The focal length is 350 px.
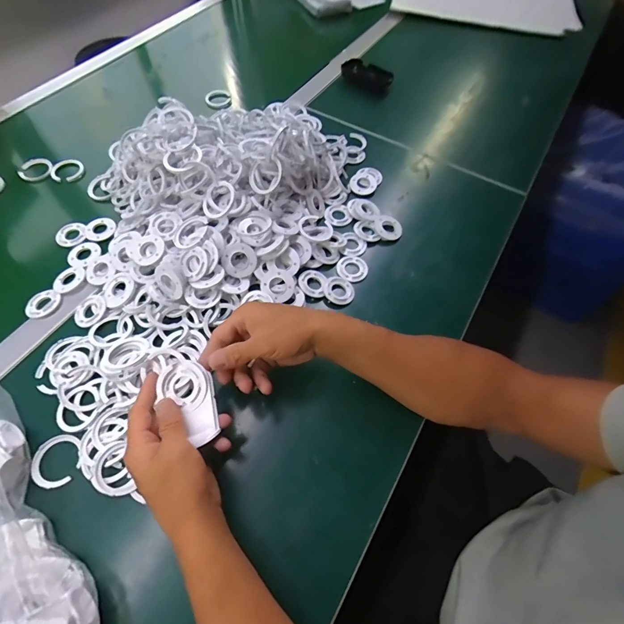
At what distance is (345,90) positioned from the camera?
770 millimetres

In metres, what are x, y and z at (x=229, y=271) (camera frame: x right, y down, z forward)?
(-0.106, -0.053, 0.450)

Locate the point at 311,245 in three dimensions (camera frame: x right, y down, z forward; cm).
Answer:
(-0.1, -9.7, 50.6)

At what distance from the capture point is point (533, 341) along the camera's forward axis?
62.92 inches

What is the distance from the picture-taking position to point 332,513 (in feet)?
1.223

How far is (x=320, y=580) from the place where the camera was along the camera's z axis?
1.123 feet

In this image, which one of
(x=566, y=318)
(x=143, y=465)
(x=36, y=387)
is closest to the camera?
(x=143, y=465)

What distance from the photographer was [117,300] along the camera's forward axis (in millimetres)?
448

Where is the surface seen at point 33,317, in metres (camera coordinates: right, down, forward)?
(-0.357, 0.007, 0.445)

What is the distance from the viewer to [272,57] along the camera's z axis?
1231mm

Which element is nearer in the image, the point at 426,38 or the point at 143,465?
the point at 143,465

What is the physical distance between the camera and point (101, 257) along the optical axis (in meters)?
0.485

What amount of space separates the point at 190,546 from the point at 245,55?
139.6 cm

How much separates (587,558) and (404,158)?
57.0cm

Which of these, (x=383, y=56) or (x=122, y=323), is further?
(x=383, y=56)

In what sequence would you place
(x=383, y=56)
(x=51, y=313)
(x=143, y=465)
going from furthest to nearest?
(x=383, y=56) > (x=51, y=313) > (x=143, y=465)

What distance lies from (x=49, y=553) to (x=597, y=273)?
1514 mm

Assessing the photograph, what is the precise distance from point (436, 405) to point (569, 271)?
3.823ft

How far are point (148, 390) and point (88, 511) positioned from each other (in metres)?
0.138

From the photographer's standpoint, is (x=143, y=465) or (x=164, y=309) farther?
(x=164, y=309)

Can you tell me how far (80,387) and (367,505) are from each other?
0.347 m

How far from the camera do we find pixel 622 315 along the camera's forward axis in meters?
1.314

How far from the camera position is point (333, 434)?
0.413 metres
